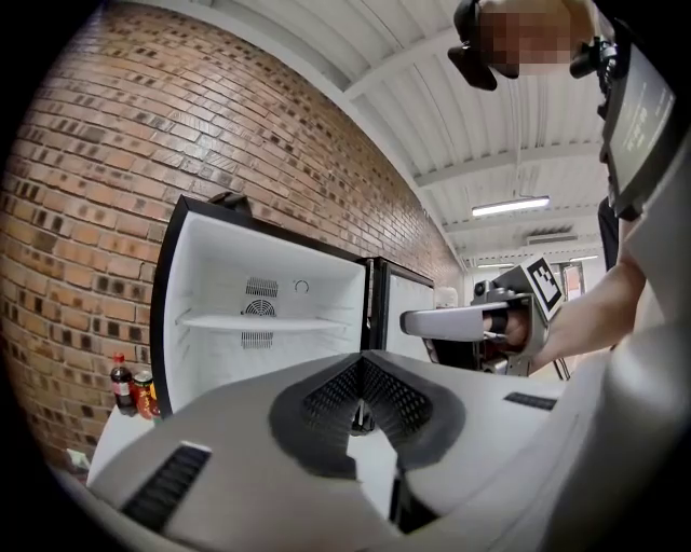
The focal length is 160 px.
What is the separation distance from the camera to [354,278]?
0.423m

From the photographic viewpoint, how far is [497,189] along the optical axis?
199.9 centimetres

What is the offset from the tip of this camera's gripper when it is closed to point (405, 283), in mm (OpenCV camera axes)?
(127, -23, 353)

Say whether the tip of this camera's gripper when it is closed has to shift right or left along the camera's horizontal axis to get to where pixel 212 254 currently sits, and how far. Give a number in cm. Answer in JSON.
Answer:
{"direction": "left", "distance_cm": 32.5}

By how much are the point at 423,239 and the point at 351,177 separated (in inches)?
53.71

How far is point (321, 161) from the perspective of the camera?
772mm

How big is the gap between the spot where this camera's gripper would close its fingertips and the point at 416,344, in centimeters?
47.2

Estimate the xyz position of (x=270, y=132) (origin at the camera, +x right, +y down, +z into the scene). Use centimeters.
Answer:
(-40.0, -63.6, 54.7)

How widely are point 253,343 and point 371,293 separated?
33.9 cm

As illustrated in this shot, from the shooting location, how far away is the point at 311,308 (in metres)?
0.506

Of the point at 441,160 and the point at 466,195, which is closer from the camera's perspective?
the point at 441,160

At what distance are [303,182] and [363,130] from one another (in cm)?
95.0

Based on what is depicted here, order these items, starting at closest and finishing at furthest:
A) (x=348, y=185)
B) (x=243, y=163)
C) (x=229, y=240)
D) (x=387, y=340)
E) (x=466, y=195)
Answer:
(x=229, y=240) < (x=387, y=340) < (x=243, y=163) < (x=348, y=185) < (x=466, y=195)

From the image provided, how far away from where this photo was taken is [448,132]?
1406 mm

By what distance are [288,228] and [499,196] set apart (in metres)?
3.303

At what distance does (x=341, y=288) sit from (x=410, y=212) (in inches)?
62.23

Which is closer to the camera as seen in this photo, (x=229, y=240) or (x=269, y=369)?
(x=229, y=240)

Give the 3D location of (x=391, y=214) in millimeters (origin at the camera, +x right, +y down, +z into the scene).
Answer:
(278, -505, 1347)

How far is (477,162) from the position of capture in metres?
1.680

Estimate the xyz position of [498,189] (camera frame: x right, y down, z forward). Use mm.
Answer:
(2259, -1358, 1997)

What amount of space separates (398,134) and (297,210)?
5.835ft

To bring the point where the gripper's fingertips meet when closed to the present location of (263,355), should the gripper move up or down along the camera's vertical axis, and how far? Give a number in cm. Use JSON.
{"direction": "down", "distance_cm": 17.4}

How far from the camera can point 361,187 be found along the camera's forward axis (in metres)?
1.035

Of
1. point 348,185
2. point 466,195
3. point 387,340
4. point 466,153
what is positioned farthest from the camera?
point 466,195

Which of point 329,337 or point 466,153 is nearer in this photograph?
point 329,337

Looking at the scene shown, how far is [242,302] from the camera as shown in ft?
1.173

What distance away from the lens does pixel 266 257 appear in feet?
1.069
